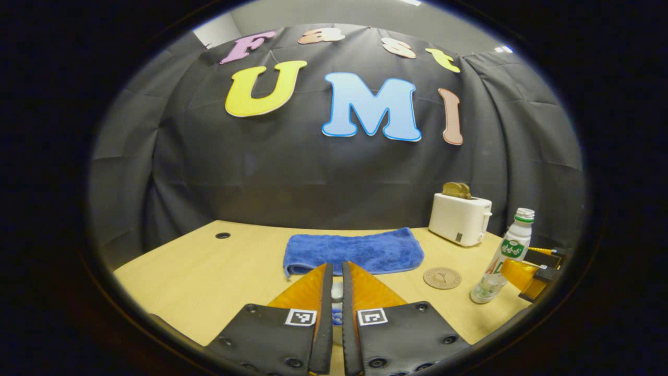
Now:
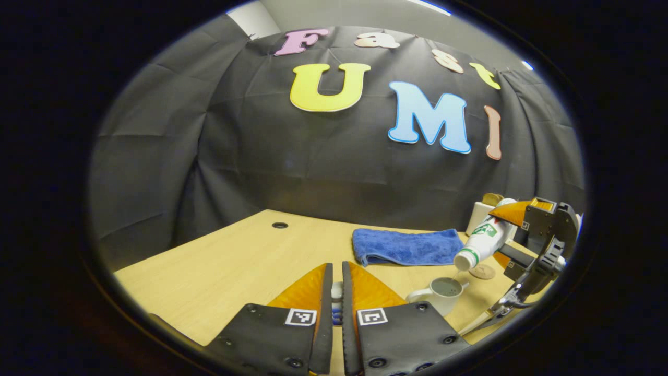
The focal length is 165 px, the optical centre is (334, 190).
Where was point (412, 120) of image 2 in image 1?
[349, 112]
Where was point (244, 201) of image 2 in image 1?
[197, 213]
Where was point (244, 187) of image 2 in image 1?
[194, 200]
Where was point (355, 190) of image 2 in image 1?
[293, 194]
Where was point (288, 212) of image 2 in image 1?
[235, 221]
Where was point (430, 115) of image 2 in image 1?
[370, 104]
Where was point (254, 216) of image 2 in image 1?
[202, 228]
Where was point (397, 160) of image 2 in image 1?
[334, 157]
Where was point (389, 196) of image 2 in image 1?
[330, 196]
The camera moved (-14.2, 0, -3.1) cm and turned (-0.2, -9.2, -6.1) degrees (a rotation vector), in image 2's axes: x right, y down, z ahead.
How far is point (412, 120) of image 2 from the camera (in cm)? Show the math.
In image 1: (349, 112)
Lens distortion: too large to triangulate
Depth by eye: about 58.6 cm
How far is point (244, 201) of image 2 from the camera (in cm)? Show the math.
In image 1: (197, 213)
Lens distortion: too large to triangulate
Depth by eye: about 73.8 cm
